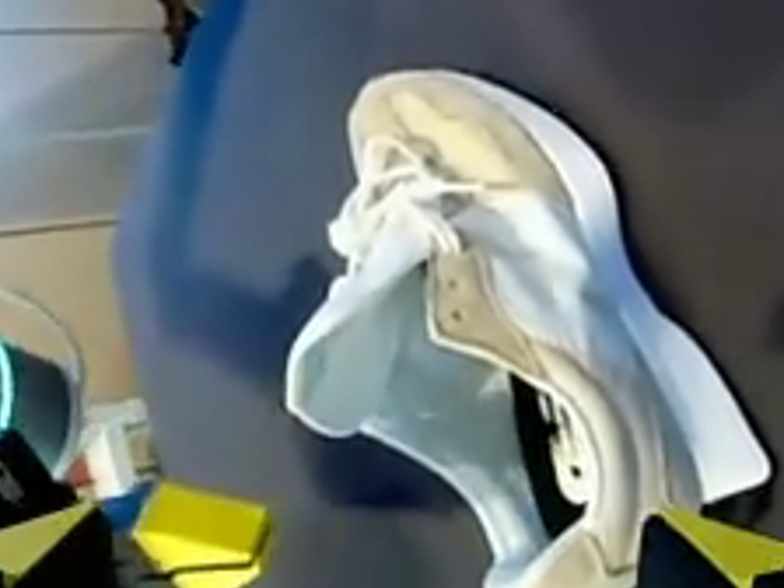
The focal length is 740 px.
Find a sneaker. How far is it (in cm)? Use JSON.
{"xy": [474, 330], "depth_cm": 26.5}
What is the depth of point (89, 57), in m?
2.547
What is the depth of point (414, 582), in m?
0.512
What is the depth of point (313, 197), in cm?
57.1
